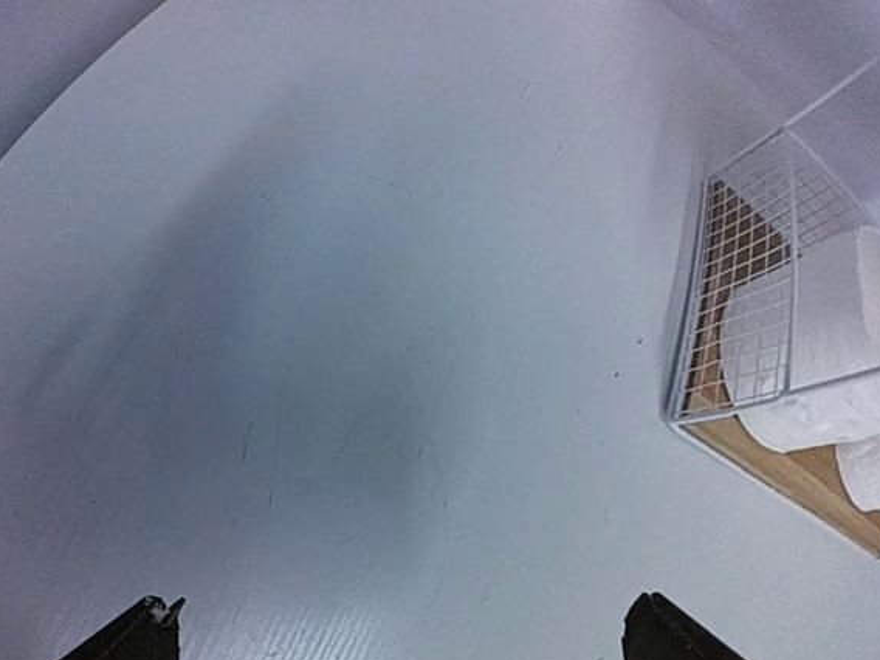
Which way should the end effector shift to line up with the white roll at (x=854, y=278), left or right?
For the white roll at (x=854, y=278), it's right.
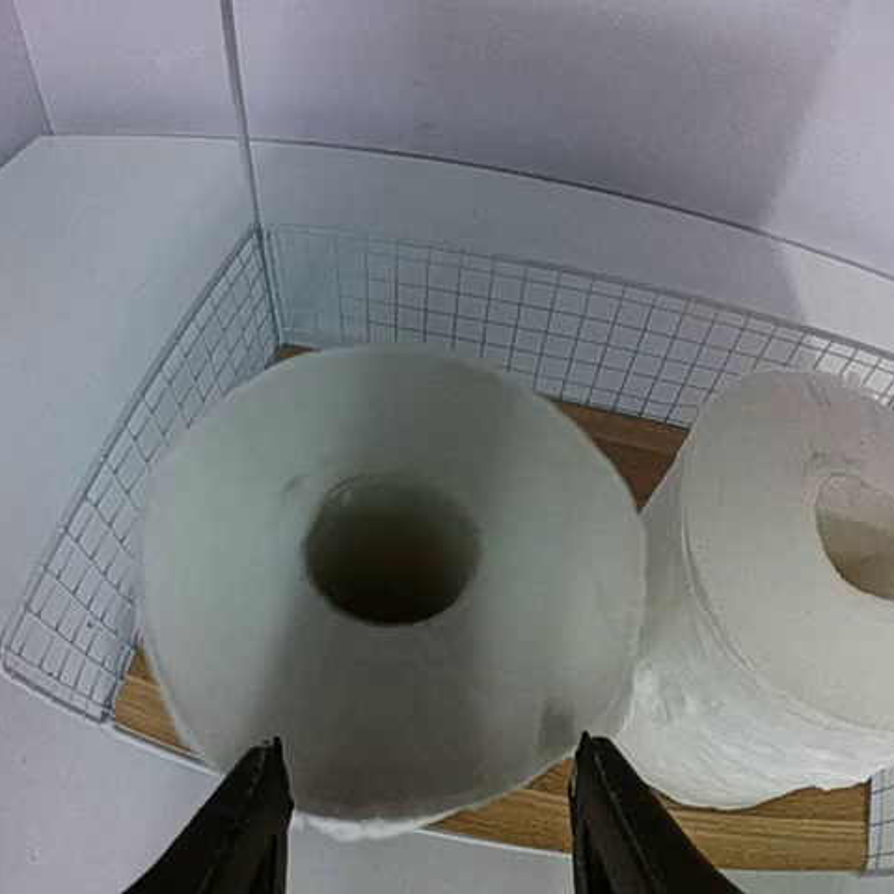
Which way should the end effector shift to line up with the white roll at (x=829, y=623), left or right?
For the white roll at (x=829, y=623), it's right.
